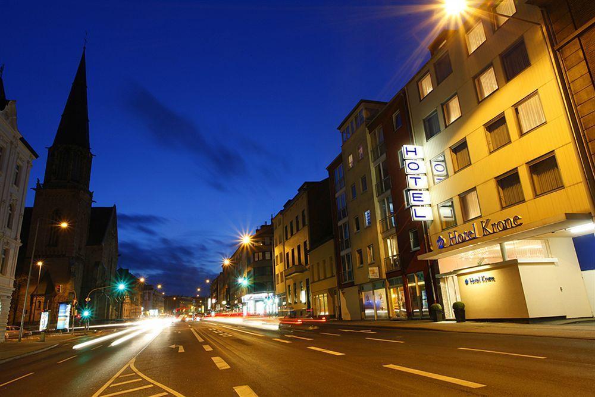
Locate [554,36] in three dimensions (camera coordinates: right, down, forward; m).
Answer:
(12.11, -7.66, 17.39)

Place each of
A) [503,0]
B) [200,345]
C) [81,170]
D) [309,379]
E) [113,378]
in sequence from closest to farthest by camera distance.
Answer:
[309,379]
[113,378]
[200,345]
[503,0]
[81,170]

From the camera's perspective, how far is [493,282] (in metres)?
20.6

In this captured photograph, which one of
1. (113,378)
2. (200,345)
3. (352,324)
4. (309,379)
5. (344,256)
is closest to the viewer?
(309,379)

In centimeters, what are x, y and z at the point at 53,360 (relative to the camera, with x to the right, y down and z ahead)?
(-1035, 686, 1563)

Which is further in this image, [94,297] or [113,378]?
[94,297]

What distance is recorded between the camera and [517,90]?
63.0 ft

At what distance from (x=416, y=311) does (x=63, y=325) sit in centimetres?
4026

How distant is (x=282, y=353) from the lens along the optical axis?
12.0 meters

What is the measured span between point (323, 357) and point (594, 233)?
16428 millimetres

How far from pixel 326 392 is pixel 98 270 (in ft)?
266

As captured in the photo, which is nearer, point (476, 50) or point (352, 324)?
point (476, 50)

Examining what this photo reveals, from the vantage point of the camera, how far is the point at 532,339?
12.5m

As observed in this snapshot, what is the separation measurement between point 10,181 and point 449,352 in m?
35.7

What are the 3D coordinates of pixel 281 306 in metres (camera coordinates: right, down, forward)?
(-2.66, 17.53, 60.03)

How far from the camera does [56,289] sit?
44.6 m

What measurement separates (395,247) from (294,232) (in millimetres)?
26657

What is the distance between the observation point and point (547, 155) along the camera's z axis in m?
17.6

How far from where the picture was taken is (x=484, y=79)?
21891 millimetres

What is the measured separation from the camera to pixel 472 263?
22984 millimetres

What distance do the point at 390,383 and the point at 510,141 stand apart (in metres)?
17.4

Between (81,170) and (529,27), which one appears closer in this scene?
(529,27)

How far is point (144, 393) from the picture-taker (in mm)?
7090
